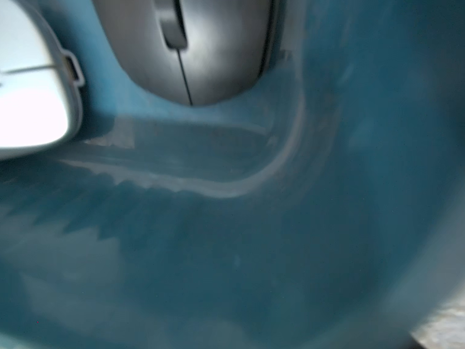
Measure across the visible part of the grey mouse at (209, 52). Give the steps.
True span: about 5.0 cm
Edges: (114, 52), (270, 52)
Apparent span = 270 - 114 = 156 px
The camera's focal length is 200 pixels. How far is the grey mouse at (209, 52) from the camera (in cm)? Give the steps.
Distance from the camera = focal length * true span / apparent span = 200 * 5.0 / 156 = 6.4 cm
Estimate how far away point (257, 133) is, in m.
0.083
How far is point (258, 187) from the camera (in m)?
0.088
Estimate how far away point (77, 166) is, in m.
0.104
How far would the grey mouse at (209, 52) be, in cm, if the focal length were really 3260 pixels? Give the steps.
Distance from the camera = focal length * true span / apparent span = 3260 * 5.0 / 156 = 104.5 cm
